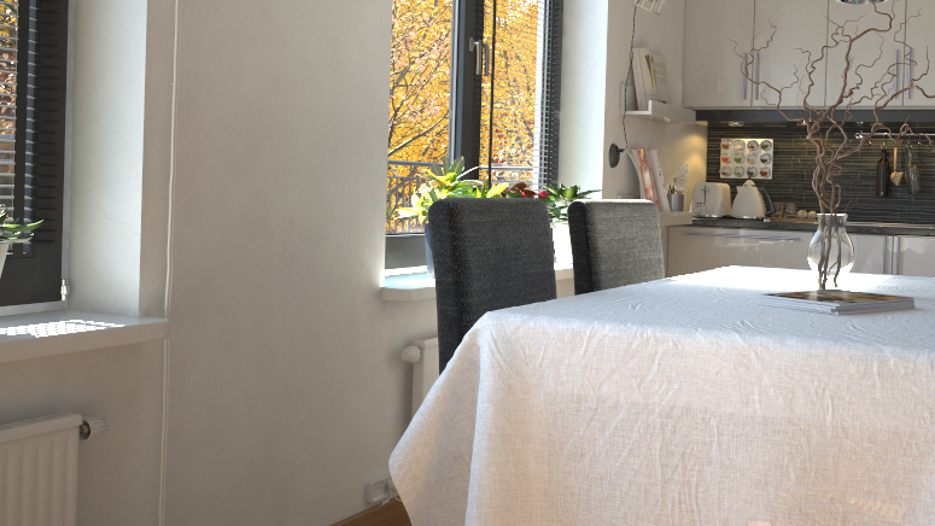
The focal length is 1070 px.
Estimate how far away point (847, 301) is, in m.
2.20
